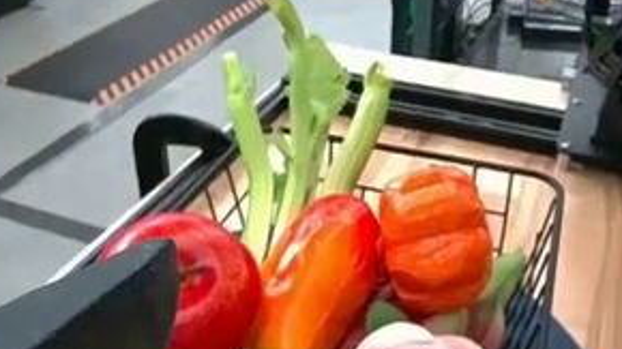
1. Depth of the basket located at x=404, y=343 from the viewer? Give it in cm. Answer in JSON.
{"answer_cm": 30.5}
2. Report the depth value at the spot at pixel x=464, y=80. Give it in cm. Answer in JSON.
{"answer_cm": 84.4}
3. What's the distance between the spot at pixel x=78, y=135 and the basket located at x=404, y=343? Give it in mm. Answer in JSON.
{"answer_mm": 2470}
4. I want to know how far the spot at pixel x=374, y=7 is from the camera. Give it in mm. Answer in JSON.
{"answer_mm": 3597}
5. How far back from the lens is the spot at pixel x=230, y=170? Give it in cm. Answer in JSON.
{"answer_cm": 68.7}
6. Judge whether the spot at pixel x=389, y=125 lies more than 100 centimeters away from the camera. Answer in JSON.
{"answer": false}
